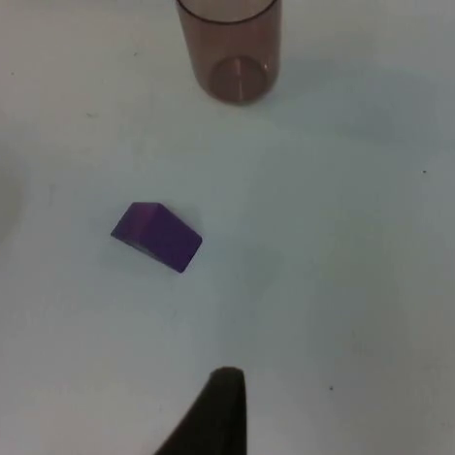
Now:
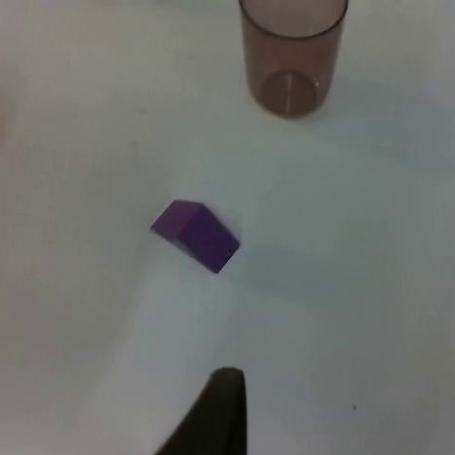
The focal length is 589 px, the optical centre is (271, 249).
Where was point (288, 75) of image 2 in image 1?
[233, 60]
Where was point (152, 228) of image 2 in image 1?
[112, 234]
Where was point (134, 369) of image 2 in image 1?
[107, 380]
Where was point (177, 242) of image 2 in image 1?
[137, 245]
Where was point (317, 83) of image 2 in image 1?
[265, 66]
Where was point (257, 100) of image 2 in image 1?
[207, 89]
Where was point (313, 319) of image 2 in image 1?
[286, 308]
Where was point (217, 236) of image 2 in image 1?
[179, 234]
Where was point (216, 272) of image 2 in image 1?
[181, 271]
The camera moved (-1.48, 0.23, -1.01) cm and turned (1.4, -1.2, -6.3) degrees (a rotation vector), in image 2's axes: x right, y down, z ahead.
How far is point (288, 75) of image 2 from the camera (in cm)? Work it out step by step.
Match in image 1: (233, 60)
Lens distortion: small
Corrected for the turn = (233, 60) rotated by (-1.4, 1.2, 6.3) degrees = (266, 74)
Shift in x = 266 − 288 = -22 px
Pixels from centre = 266 − 271 = -5 px
Depth = (focal length × move right − pixels from centre × move ahead) ÷ shift = (589 × (-1.48) − (-5) × (-1.01)) ÷ (-22) = (-871.72 − 5.05) ÷ (-22) = -876.77 ÷ (-22) = 39.9 cm
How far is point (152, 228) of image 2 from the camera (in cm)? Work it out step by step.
Match in image 1: (112, 234)
Lens distortion: small
Corrected for the turn = (112, 234) rotated by (-1.4, 1.2, 6.3) degrees = (127, 232)
Shift in x = 127 − 152 = -25 px
Pixels from centre = 127 − 271 = -144 px
Depth = (focal length × move right − pixels from centre × move ahead) ÷ shift = (589 × (-1.48) − (-144) × (-1.01)) ÷ (-25) = (-871.72 − 145.44) ÷ (-25) = -1017.16 ÷ (-25) = 40.7 cm
